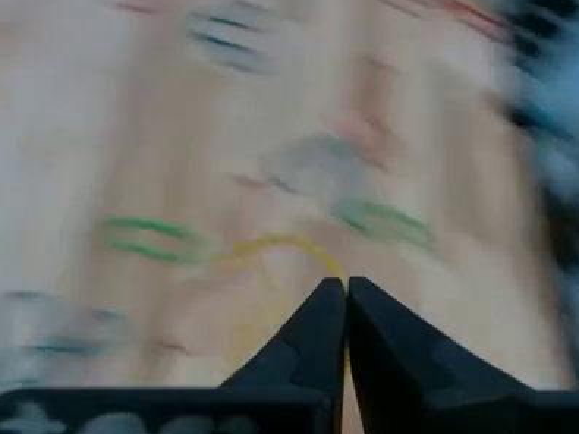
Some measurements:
Query: Say the depth of the point at (84,310).
Options: 467 mm | 333 mm | 237 mm
Result: 333 mm
Query: Which sits closer to the camera, the point at (337,340) or the point at (19,163), in this frame?
Options: the point at (337,340) | the point at (19,163)
Result: the point at (337,340)
Query: How far does the camera sit from the point at (22,307)?
Options: 325 mm | 214 mm
Result: 325 mm
